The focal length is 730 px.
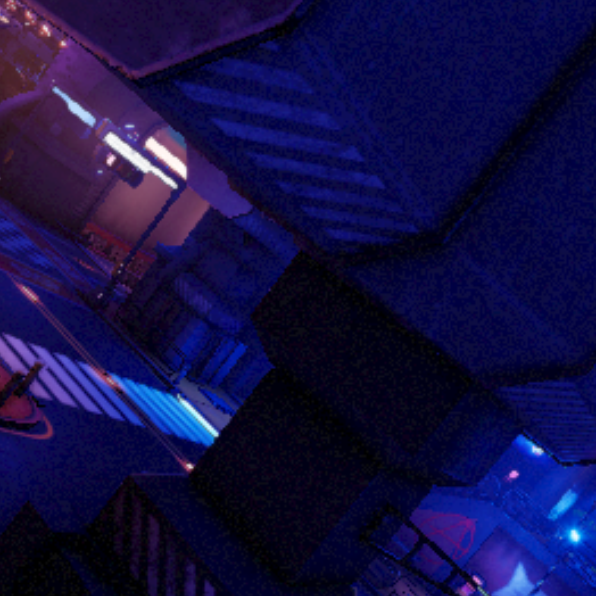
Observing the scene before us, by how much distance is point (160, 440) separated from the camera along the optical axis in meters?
24.9

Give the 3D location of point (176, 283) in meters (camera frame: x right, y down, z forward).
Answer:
(-5.74, -0.39, 36.58)

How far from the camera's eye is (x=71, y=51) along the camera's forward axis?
50.3 metres

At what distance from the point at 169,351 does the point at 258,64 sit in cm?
3052

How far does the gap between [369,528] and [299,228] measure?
4.25m

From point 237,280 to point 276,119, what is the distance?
101 ft

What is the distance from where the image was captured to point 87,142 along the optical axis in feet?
163

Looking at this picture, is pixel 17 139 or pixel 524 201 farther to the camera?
pixel 17 139

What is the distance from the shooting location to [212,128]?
5.35 meters

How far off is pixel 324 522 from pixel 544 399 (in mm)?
3006

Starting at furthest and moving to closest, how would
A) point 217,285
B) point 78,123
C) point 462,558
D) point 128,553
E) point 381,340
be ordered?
point 78,123 → point 217,285 → point 462,558 → point 128,553 → point 381,340

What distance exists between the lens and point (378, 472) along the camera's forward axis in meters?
8.40

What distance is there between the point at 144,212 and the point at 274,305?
49.0m

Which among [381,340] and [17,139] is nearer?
[381,340]

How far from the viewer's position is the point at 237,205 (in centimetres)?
3270

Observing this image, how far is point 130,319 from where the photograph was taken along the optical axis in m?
36.3

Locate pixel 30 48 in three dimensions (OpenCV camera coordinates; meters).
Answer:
(-22.48, -20.41, 69.54)

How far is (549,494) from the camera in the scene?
40.0 metres

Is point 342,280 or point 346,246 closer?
point 346,246

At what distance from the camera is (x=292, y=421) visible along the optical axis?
9.20 metres

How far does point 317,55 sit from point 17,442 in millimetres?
15517

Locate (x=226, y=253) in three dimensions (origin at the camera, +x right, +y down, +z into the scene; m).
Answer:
(-3.26, -1.79, 36.04)

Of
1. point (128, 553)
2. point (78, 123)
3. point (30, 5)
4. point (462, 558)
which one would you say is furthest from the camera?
point (78, 123)
